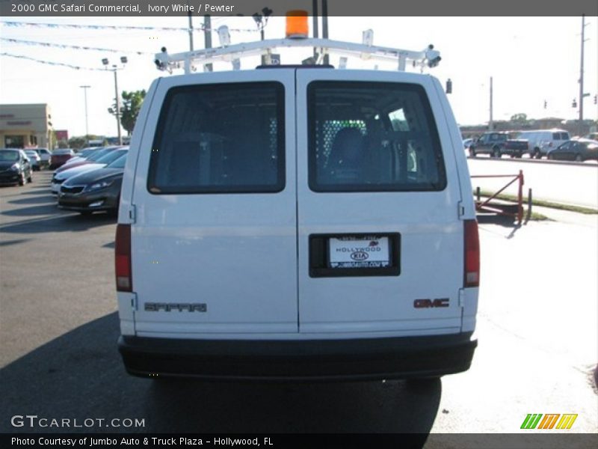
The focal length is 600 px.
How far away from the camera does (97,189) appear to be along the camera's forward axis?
13.7 metres

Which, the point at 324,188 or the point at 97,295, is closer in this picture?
the point at 324,188

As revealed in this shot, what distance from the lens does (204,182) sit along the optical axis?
132 inches

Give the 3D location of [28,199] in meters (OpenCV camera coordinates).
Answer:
(-9.04, -0.84, 20.11)

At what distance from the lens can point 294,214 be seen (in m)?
3.26

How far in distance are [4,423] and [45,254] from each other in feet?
21.1

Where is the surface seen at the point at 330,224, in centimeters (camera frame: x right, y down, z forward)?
(17, 0, 326)

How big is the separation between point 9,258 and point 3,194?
1460 cm

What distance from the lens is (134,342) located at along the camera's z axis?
3359 millimetres

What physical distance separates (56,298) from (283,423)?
423 cm

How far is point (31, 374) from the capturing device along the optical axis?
4738 millimetres

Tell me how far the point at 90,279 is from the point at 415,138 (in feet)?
19.1

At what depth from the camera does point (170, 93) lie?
3.44 m

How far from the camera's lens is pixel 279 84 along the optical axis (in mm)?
3391

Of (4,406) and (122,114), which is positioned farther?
(122,114)

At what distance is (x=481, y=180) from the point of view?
26.2m

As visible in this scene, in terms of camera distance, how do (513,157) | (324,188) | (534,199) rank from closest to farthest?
1. (324,188)
2. (534,199)
3. (513,157)

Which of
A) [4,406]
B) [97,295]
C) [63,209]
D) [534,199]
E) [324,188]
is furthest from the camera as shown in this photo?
[534,199]

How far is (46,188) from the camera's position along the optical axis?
81.5 ft

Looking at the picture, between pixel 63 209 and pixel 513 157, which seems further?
pixel 513 157

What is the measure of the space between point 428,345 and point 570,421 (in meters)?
1.45

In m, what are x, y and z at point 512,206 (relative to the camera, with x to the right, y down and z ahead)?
(4.78, -0.41, 13.48)

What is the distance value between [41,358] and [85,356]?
0.36m
